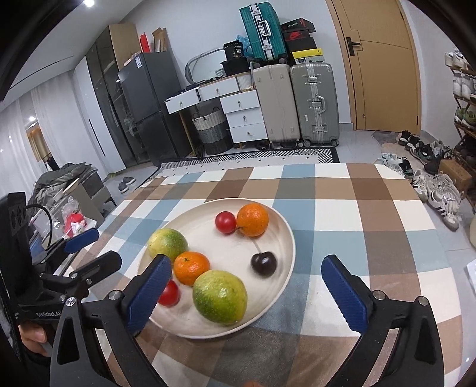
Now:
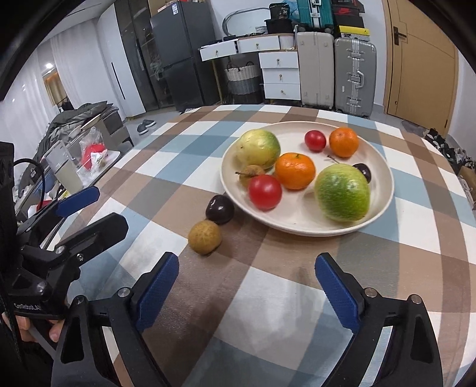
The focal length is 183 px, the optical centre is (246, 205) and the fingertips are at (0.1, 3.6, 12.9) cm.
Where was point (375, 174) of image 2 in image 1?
[285, 254]
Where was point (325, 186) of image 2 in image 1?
[198, 295]
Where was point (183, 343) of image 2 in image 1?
out of view
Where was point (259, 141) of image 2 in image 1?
[162, 241]
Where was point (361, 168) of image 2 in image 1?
[262, 257]
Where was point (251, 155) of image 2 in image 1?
[158, 253]
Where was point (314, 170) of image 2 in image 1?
[208, 266]
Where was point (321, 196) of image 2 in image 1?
[197, 303]
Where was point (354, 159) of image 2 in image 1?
[267, 235]
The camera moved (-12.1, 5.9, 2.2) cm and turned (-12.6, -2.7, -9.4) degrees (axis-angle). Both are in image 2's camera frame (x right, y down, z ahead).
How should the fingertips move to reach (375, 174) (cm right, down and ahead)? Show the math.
Same point in image 1: (285, 254)
Lens distortion: too large to triangulate
Estimated depth ~ 19.7 cm
Right of the camera ~ 17.2 cm
Down from the camera ~ -4.2 cm
From the fingertips = (right, down, depth) - fingertips = (17.2, -4.2, 19.7) - (0.1, 3.6, 12.9) = (17.1, -7.8, 6.8) cm
Between the fingers? no
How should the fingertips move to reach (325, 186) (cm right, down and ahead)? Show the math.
Same point in image 1: (198, 295)
Lens distortion: too large to triangulate
Estimated depth ~ 14.9 cm
Right of the camera ~ 6.8 cm
Down from the camera ~ -1.7 cm
From the fingertips = (right, down, depth) - fingertips = (6.8, -1.7, 14.9) - (0.1, 3.6, 12.9) = (6.7, -5.3, 2.0) cm
Between the fingers? no
